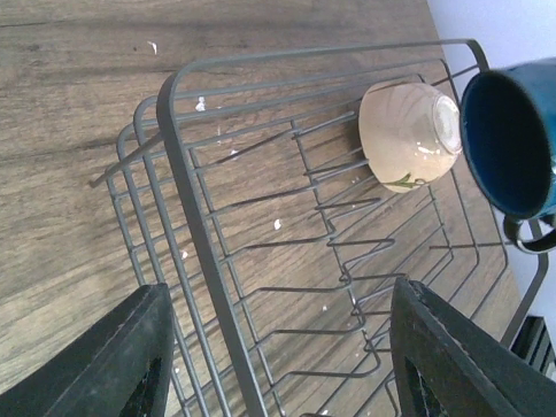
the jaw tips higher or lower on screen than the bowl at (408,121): Lower.
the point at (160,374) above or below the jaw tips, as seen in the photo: Below.
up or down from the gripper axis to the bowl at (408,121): Down.
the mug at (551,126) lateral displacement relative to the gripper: 137 millimetres to the right.
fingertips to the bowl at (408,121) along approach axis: 311 millimetres.
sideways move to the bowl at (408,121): 117 millimetres to the right.
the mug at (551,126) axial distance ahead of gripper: 137 millimetres.
